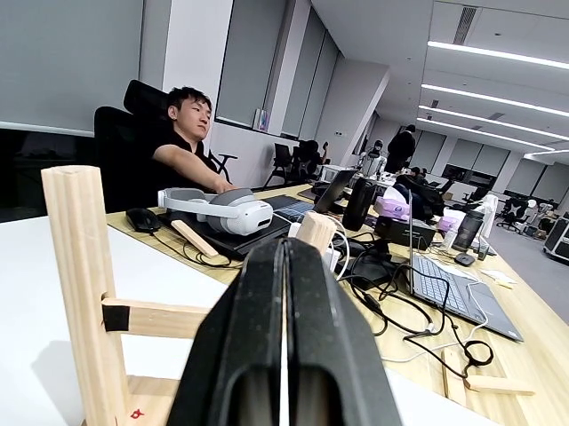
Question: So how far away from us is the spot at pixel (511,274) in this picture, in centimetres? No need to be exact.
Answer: That's 111 cm.

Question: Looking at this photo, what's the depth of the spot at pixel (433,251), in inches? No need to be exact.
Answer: The depth is 45 in.

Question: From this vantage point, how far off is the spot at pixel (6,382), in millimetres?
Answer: Roughly 255 mm from the viewpoint.

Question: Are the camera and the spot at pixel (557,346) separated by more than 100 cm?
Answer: nope

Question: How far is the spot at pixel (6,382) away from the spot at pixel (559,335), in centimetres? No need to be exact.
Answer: Close to 108 cm.

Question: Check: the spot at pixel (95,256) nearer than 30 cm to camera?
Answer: yep

